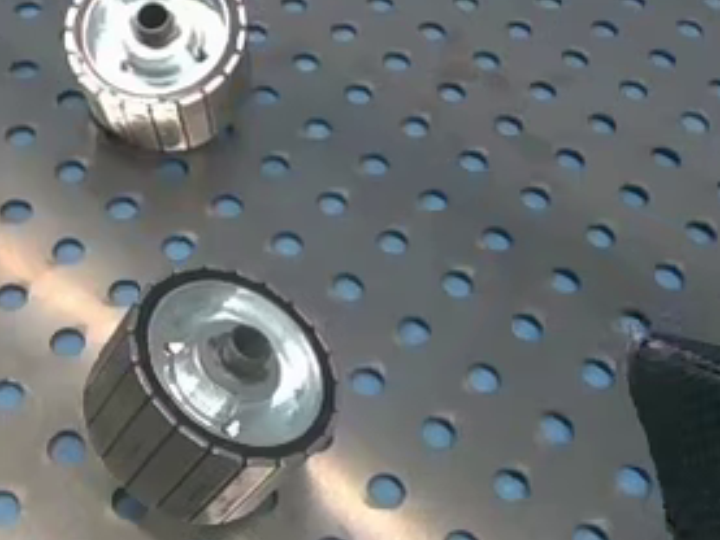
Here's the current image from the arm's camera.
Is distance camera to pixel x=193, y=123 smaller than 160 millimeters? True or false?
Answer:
false
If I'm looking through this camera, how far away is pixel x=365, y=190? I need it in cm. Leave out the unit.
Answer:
24.8
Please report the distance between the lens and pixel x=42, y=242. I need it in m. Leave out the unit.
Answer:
0.218
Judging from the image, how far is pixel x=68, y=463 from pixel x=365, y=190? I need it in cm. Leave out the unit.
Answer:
9.9
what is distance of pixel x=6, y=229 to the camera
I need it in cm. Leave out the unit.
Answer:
21.8
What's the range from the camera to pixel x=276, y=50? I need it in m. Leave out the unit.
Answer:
0.273
